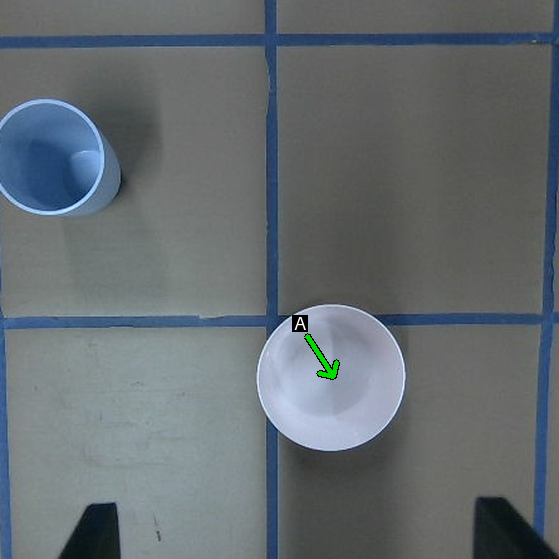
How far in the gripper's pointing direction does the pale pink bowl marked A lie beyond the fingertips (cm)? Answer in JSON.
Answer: {"result_cm": 35}
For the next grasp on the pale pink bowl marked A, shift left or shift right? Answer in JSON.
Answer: {"result": "right"}
